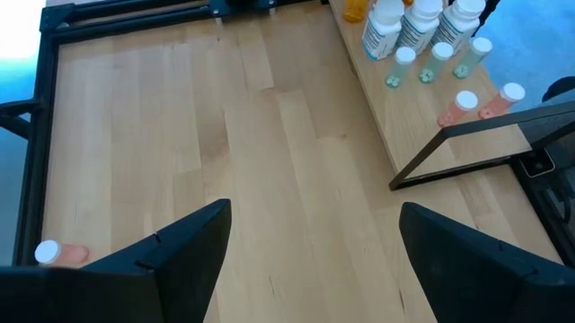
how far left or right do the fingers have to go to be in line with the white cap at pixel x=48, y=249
30.7 centimetres to the left
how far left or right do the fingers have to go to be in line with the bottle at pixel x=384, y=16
11.9 centimetres to the right
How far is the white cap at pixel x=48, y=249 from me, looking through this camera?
35.3 centimetres
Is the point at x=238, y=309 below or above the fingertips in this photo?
below
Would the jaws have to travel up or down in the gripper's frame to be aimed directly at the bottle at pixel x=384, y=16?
up
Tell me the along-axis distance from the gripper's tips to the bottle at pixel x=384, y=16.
35.0 centimetres
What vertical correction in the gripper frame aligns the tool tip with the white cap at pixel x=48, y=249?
16.4 centimetres down
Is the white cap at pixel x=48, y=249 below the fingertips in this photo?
yes
